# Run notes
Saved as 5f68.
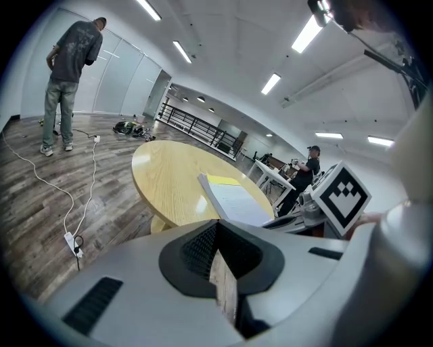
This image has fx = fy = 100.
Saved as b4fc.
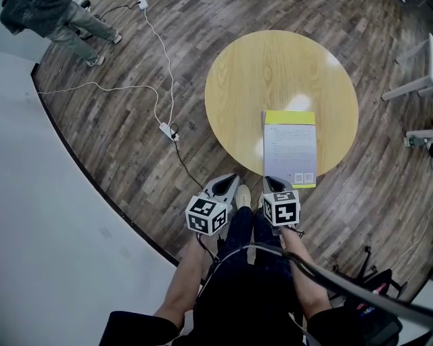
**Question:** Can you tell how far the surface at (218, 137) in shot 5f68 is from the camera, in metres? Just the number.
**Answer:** 4.69

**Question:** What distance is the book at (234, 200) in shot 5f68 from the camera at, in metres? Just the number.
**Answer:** 0.27

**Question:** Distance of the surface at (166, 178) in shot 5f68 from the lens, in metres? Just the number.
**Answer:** 0.23

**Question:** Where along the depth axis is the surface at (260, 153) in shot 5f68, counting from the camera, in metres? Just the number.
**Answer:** 5.12

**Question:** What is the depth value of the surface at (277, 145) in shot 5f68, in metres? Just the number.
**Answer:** 4.73

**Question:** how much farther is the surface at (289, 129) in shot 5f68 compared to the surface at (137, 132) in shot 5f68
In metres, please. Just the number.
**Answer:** 1.77

